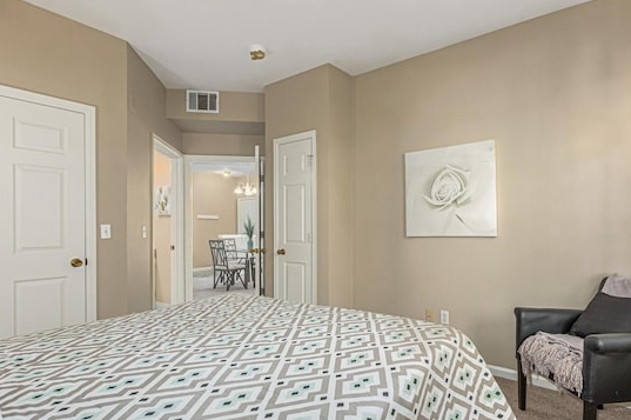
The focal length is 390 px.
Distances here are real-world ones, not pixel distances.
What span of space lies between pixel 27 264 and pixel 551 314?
340cm

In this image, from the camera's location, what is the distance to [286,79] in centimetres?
396

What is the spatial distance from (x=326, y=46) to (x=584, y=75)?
189 cm

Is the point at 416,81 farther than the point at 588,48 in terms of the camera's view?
Yes

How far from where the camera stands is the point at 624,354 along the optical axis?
181cm

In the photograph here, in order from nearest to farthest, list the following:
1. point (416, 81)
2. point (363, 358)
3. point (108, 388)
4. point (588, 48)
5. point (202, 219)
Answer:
point (108, 388)
point (363, 358)
point (588, 48)
point (416, 81)
point (202, 219)

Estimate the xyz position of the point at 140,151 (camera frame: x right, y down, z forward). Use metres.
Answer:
(-1.55, -0.52, 3.49)

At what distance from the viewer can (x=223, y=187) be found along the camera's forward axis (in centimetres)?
996

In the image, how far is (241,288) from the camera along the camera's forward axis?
753 centimetres

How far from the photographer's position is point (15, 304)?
2.53m

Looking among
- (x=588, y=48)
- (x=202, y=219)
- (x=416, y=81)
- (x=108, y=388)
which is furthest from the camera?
(x=202, y=219)

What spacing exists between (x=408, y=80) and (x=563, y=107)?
4.21ft

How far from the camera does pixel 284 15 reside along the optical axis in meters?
2.83

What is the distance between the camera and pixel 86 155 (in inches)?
114

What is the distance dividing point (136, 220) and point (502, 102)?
311 centimetres

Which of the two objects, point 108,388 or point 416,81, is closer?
point 108,388

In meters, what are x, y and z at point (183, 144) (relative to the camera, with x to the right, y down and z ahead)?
(-1.64, -0.82, 4.93)

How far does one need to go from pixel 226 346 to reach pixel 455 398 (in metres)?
0.84

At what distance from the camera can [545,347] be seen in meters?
2.16

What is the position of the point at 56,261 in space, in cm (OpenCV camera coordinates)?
(-181, 36, 273)

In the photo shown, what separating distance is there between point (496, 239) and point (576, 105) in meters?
1.06

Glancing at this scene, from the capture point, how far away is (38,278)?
2640mm

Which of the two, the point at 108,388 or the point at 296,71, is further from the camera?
the point at 296,71
